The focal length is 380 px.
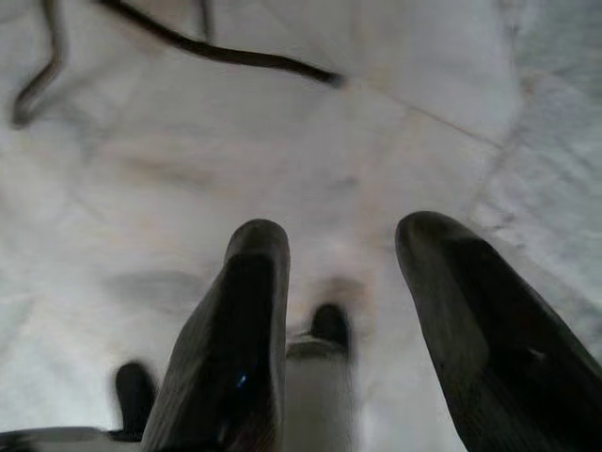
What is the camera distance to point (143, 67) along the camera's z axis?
0.781 metres

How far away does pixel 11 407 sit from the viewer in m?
0.658

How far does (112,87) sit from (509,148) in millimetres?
771

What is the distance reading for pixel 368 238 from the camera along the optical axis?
0.632 m

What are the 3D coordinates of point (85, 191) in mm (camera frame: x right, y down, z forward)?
(-415, -61, 722)

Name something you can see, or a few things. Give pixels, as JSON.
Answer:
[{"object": "pale marble floor", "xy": [283, 133]}]

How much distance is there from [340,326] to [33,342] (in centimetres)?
54.3

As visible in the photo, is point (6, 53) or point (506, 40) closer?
point (506, 40)

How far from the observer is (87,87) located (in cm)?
78.3

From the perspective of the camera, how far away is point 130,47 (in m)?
0.790

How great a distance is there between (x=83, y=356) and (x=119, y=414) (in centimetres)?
12.6

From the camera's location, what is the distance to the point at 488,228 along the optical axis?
0.619 m

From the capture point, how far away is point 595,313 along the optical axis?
1.935ft

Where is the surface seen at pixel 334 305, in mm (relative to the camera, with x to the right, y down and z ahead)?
(54, 136, 628)

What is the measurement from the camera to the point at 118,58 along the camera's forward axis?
2.587 ft

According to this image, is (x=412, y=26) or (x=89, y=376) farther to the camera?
(x=412, y=26)

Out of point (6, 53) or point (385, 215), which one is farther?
point (6, 53)

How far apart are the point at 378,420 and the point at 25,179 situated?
796 millimetres
